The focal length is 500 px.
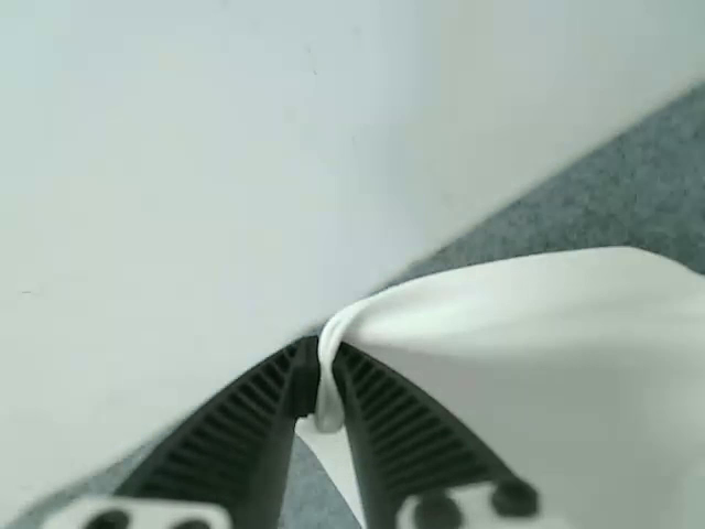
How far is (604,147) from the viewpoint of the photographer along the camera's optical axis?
365mm

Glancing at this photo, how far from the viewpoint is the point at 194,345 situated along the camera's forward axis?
1.392ft

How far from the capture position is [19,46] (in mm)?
301

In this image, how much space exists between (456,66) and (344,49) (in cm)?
8.0

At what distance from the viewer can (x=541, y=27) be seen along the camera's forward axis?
0.34m

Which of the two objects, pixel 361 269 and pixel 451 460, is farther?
pixel 361 269

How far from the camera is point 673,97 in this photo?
13.99 inches

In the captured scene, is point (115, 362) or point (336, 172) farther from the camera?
point (115, 362)

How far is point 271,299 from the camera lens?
16.26 inches

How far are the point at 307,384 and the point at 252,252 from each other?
0.28m

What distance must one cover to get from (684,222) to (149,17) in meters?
0.35

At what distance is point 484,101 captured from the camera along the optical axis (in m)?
0.36

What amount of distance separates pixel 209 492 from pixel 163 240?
314mm

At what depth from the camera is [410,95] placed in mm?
348

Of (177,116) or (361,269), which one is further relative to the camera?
(361,269)

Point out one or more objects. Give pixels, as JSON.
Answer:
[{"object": "white shirt", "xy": [517, 353]}]

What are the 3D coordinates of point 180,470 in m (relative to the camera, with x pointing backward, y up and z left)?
(-0.085, -0.035, 0.029)

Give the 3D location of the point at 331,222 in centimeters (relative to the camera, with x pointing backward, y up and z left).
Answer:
(-38.4, 3.4, 1.5)
